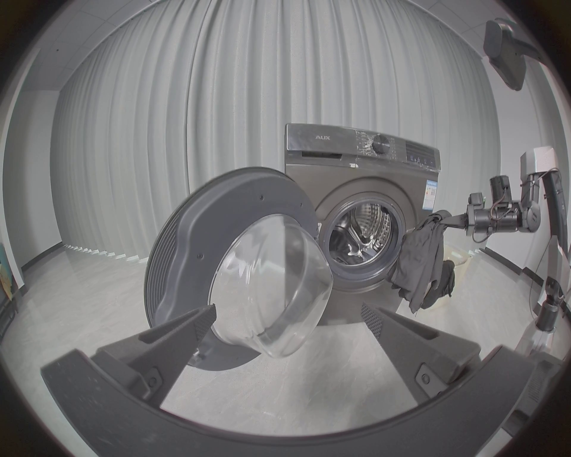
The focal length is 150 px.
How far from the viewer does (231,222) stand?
211 mm

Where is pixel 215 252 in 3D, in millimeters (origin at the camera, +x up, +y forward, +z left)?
(-33, 200, 95)

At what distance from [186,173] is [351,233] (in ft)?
3.680

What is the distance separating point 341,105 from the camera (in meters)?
0.799

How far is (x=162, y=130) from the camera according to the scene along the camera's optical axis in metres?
0.781

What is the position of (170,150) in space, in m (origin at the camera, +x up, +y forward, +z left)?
(0.532, 0.842, 0.785)

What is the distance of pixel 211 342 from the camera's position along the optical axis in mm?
214

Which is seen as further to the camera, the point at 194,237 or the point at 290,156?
the point at 290,156

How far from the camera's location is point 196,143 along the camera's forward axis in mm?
854

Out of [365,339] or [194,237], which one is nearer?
[194,237]

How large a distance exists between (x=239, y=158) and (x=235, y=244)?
34.20 inches

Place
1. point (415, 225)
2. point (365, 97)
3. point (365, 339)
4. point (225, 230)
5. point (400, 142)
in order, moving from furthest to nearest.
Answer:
1. point (365, 97)
2. point (365, 339)
3. point (415, 225)
4. point (400, 142)
5. point (225, 230)

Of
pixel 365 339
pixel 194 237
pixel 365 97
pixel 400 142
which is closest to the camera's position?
pixel 194 237

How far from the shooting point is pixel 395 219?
49.8cm

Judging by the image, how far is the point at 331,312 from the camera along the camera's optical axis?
0.640m

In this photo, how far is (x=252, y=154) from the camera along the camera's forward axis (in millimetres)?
923

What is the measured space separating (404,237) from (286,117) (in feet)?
3.008

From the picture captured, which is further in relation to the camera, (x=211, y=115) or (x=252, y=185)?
(x=211, y=115)

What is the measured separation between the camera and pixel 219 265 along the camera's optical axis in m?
0.208

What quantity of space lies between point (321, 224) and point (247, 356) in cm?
44.0

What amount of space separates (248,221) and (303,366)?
64.9cm

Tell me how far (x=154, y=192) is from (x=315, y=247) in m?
1.261

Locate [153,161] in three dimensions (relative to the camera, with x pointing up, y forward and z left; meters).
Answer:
(0.488, 0.858, 0.955)
